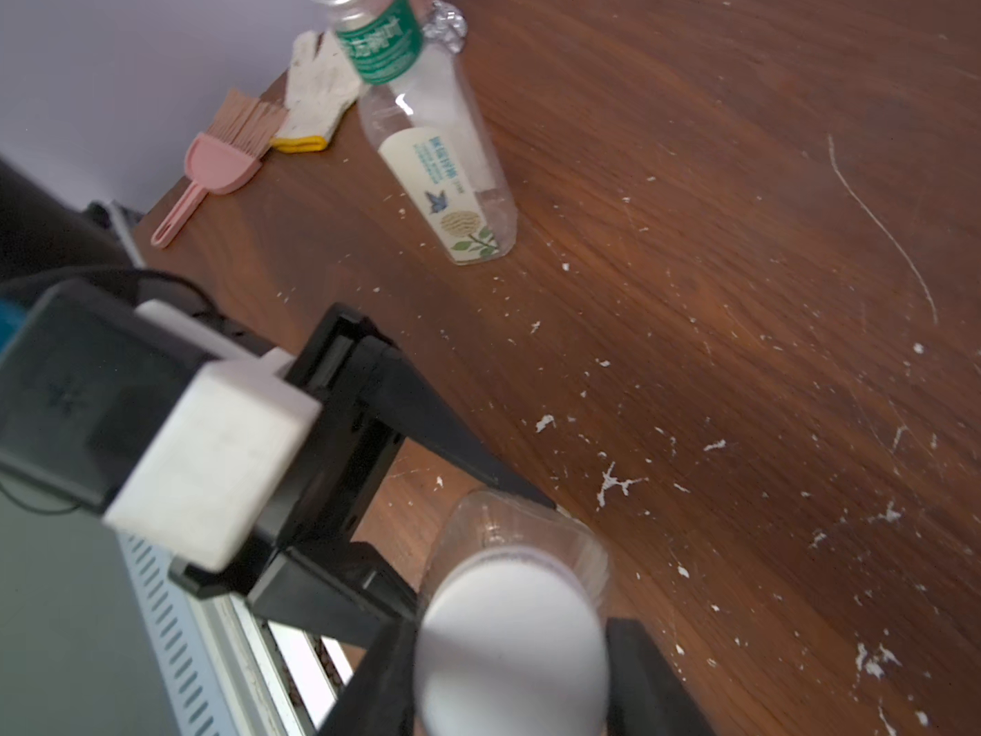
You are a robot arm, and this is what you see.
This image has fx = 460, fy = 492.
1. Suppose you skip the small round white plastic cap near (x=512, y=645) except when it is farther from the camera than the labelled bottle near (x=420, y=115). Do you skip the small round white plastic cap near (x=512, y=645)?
yes
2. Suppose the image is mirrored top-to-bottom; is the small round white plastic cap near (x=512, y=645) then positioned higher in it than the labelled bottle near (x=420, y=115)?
yes
